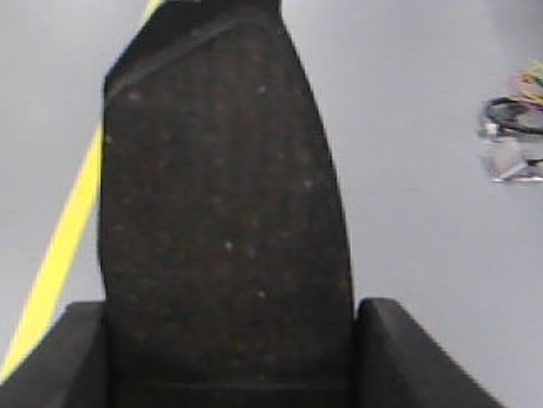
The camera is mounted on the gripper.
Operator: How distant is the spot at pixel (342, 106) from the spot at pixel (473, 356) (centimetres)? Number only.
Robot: 86.1
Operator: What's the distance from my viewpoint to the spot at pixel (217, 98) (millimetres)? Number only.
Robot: 118
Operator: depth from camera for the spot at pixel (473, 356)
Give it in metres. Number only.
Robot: 1.484
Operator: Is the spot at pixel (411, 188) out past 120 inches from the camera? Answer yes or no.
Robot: no
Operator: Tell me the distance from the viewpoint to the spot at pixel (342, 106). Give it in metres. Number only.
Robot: 2.152
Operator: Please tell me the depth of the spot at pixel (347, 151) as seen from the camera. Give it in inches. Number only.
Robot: 78.2
